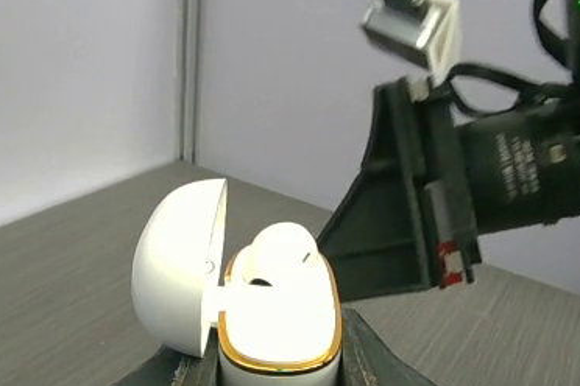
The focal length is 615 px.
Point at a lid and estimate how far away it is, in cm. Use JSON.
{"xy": [175, 282], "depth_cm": 10.1}
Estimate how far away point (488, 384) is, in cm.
57.3
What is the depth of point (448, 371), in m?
0.58
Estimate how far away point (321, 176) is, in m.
0.92
